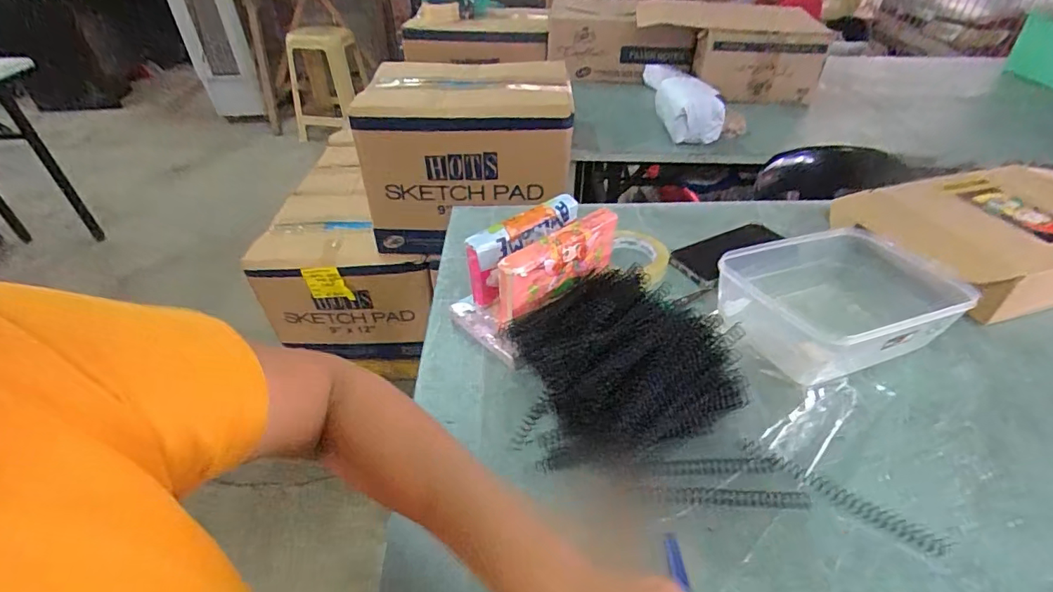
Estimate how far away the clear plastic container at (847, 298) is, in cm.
54.9
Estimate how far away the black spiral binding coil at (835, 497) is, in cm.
41.4
